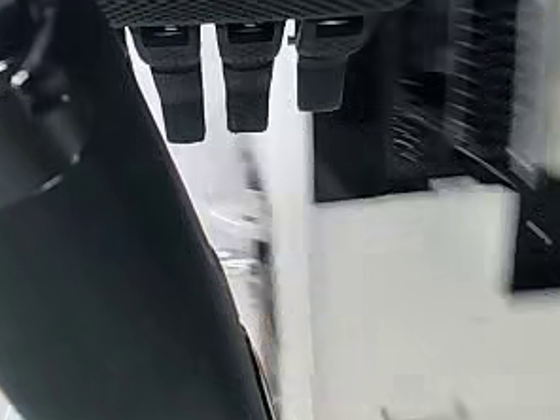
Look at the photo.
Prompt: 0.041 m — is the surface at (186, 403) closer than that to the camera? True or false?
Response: false

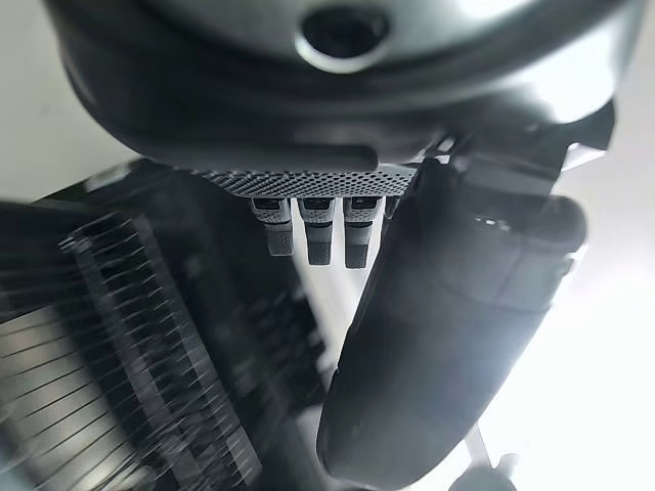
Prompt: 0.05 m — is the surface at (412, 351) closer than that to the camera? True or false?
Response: false

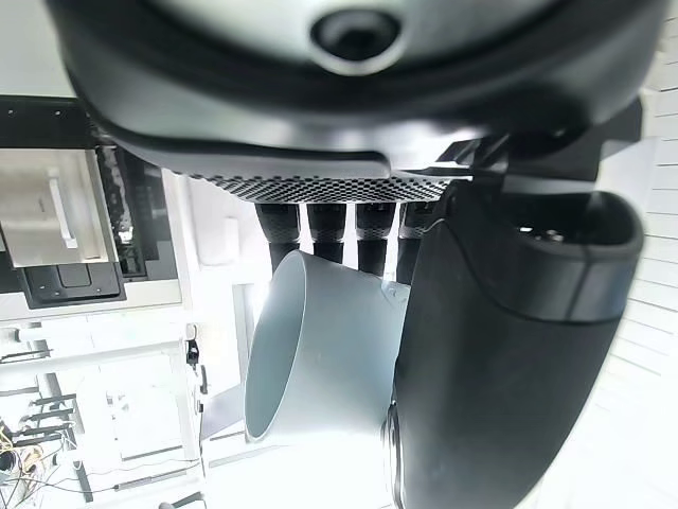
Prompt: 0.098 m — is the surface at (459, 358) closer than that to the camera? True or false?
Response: true

